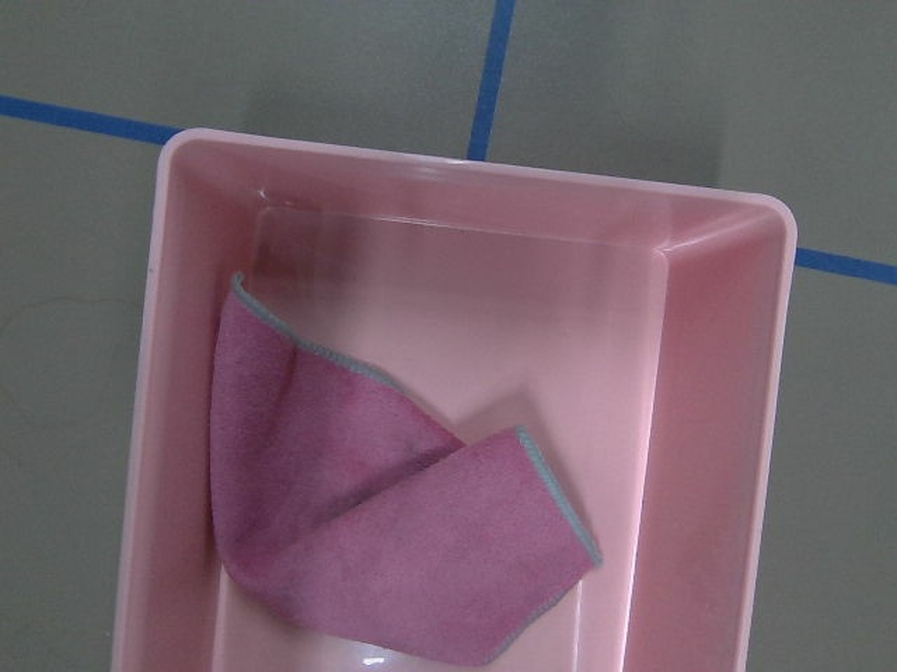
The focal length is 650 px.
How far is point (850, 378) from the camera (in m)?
0.359
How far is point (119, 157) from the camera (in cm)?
34.1
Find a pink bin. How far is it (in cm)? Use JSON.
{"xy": [715, 422], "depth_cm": 29.0}
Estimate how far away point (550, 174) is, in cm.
24.5
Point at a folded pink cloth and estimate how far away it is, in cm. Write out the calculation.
Location: (380, 546)
Endpoints: (210, 426), (555, 604)
Span in the image = sqrt((555 - 210)^2 + (604 - 426)^2) = 388 px
True span ≈ 19.8 cm
Depth = focal length * true span / span in the image = 650 * 19.8 / 388 = 33.2 cm
